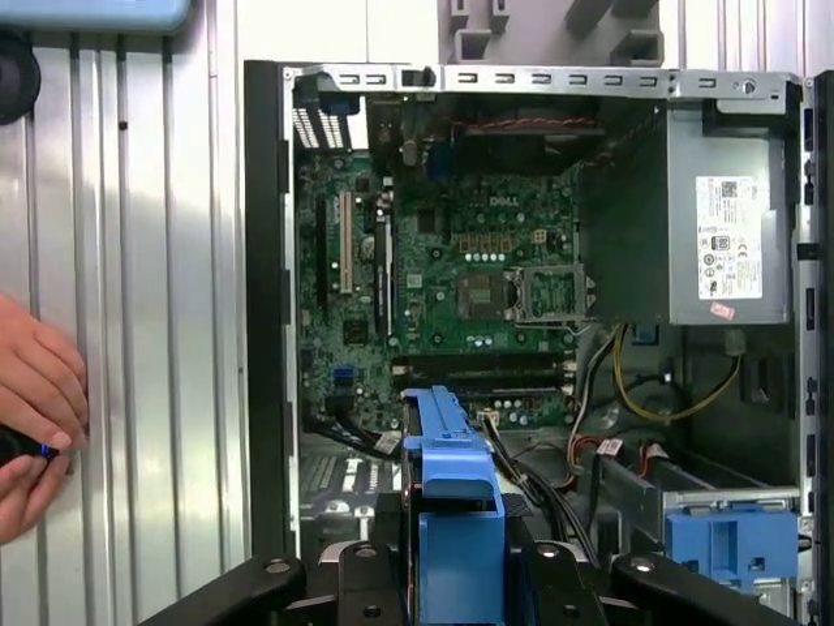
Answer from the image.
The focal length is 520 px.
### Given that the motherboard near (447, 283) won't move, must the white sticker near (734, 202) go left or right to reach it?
Left

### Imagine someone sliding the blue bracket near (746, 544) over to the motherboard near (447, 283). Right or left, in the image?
Left

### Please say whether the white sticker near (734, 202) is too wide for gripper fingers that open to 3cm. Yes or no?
Yes

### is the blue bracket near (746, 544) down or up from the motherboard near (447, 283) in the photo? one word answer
Down

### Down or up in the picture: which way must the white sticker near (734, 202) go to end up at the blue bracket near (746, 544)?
Down

